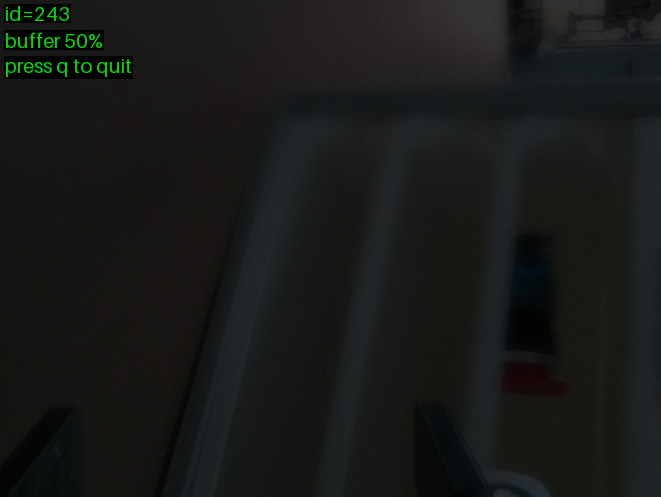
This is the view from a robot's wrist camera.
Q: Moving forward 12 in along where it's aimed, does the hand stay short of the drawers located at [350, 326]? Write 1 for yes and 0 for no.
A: 0
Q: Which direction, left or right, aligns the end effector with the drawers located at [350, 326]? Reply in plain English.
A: The drawers located at [350, 326] lies to the gripper's right.
